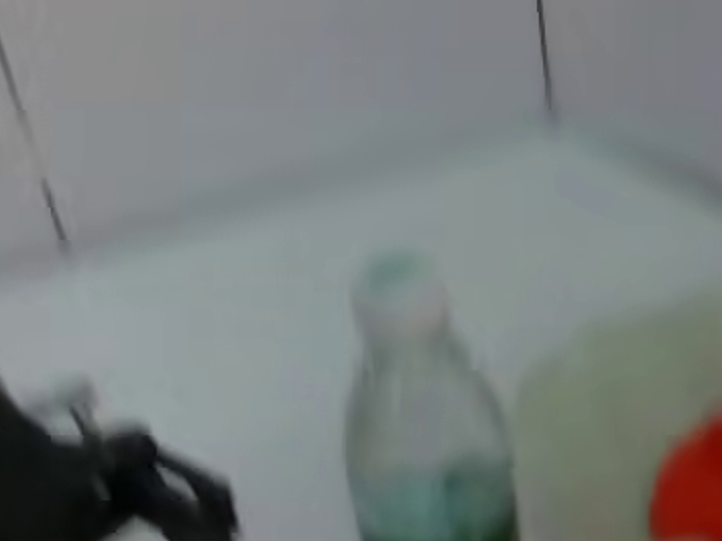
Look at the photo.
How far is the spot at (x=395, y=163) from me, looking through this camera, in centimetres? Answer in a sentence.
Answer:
It's 99.9 centimetres away.
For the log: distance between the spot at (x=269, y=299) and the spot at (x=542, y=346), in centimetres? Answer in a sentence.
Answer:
It's about 19.5 centimetres.
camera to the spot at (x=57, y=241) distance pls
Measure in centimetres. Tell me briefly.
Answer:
Looks like 94.0 centimetres.
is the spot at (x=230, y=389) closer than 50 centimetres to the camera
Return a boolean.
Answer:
False
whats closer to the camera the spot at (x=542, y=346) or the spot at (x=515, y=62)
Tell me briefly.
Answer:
Going with the spot at (x=542, y=346).
